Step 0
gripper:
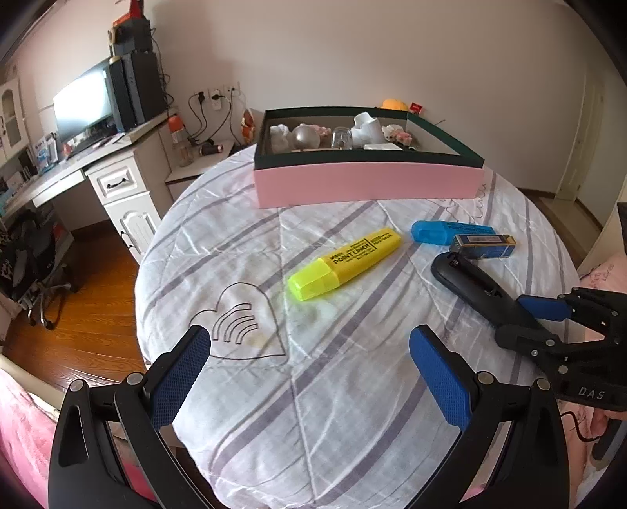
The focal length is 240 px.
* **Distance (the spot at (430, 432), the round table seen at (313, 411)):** 69 millimeters
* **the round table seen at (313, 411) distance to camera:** 113 millimeters
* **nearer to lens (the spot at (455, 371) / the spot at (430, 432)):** the spot at (455, 371)
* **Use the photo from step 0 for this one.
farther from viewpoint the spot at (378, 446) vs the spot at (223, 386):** the spot at (223, 386)
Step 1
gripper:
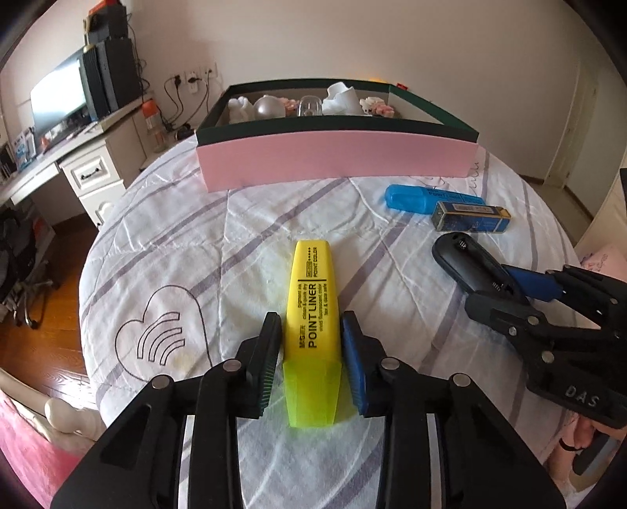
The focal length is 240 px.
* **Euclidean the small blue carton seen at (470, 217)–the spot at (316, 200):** 125 millimeters
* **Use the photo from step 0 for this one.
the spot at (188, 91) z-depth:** 961 millimeters
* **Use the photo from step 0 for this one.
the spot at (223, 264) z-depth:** 191 millimeters
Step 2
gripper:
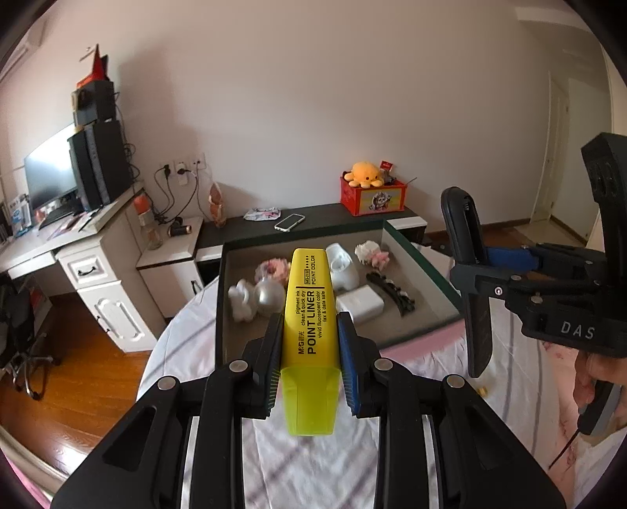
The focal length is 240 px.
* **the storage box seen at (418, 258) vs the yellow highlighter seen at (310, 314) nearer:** the yellow highlighter
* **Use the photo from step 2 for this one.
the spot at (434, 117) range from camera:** 1221 millimeters
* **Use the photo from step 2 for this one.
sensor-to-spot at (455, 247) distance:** 136 millimeters
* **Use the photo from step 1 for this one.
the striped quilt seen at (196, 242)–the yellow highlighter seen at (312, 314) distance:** 97 millimeters
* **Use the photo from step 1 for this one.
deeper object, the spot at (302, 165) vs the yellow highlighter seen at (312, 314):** the spot at (302, 165)
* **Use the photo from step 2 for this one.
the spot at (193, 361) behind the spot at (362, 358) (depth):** 164 millimeters
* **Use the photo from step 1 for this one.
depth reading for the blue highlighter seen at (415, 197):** 172 millimeters
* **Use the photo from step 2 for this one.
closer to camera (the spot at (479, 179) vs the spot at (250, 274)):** the spot at (250, 274)
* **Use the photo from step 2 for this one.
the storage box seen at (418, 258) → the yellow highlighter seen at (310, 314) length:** 267 millimeters
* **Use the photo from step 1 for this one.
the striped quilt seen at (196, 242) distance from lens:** 154 millimeters
